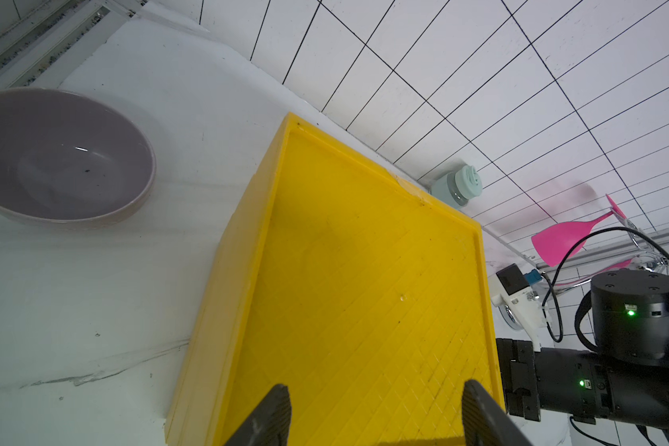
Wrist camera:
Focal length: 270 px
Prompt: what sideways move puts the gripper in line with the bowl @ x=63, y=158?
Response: Just about 29.1 centimetres to the left.

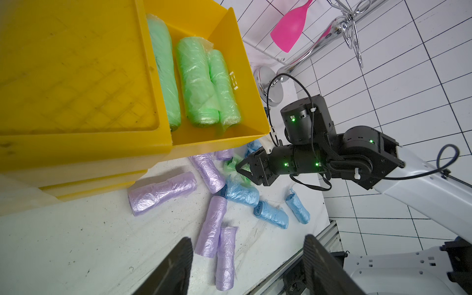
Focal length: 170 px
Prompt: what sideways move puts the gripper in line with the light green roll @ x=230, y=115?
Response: Just about 1.8 centimetres to the left.

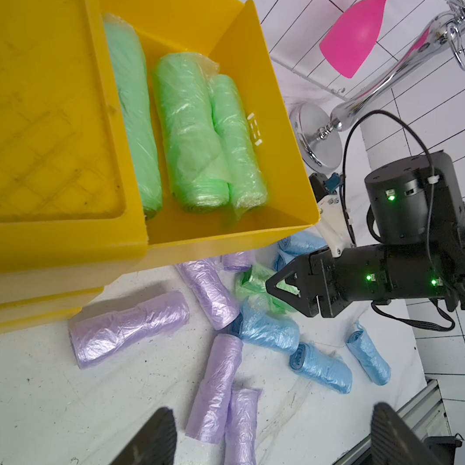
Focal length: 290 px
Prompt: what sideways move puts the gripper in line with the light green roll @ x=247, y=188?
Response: Just about 1.4 centimetres to the left.

